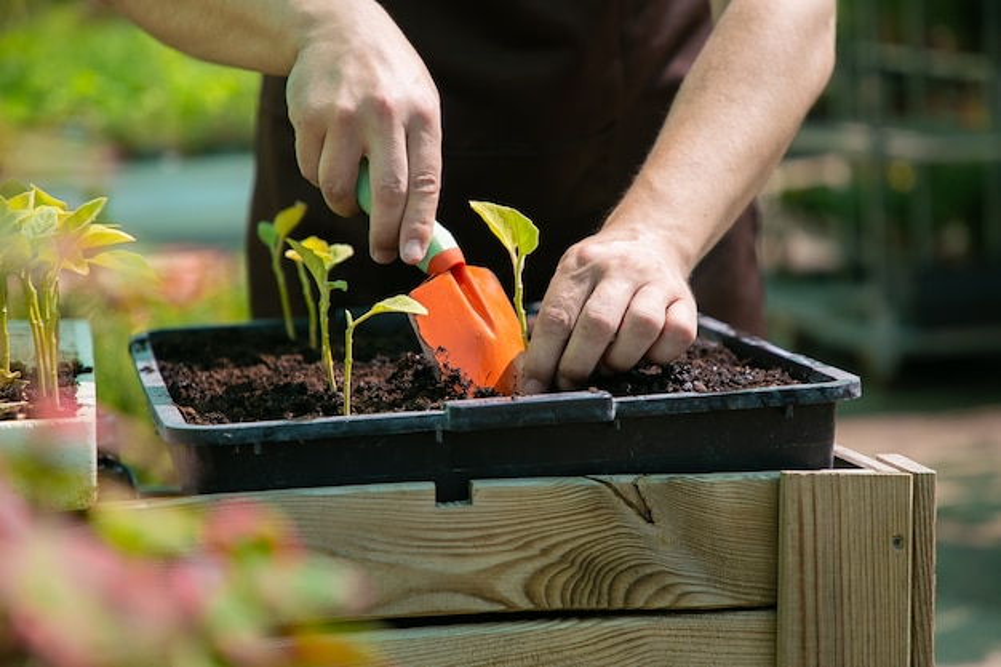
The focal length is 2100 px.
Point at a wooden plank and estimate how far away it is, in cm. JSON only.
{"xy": [549, 541], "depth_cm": 117.5}
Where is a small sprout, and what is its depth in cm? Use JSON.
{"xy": [320, 275], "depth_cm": 131.3}
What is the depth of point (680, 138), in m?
1.360
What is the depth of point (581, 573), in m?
1.177
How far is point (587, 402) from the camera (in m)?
1.167
